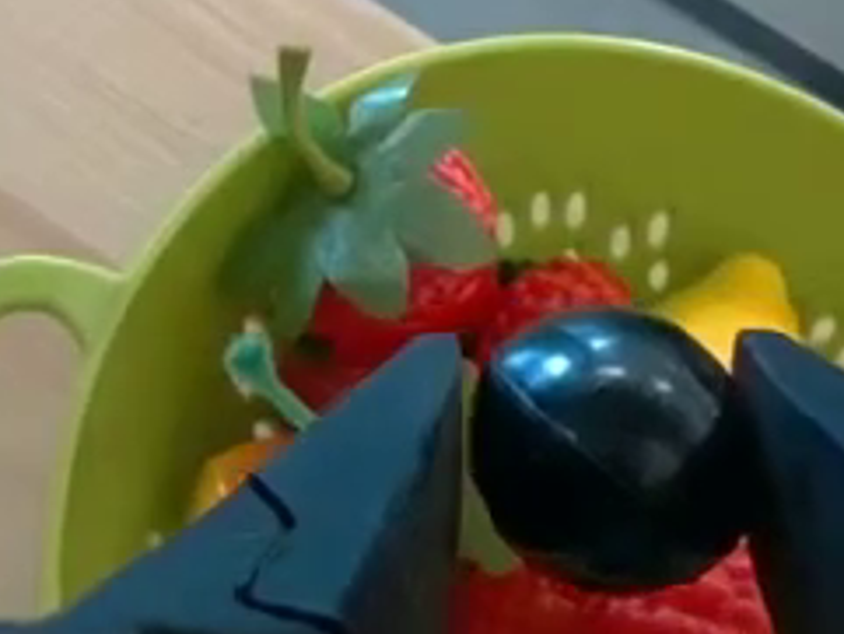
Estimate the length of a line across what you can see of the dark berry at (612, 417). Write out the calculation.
Physical span ~ 2.4 cm
Opposite edges: (612, 309), (612, 590)
Apparent span = 590 - 309 = 281 px
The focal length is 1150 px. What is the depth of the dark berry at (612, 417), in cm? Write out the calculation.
Distance = focal length * physical span / apparent span = 1150 * 2.4 / 281 = 9.8 cm
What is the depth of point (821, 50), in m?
1.78
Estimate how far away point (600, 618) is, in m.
0.14
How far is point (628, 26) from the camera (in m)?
1.71
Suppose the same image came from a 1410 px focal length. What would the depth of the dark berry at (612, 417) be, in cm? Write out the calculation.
Distance = focal length * physical span / apparent span = 1410 * 2.4 / 281 = 12.0 cm
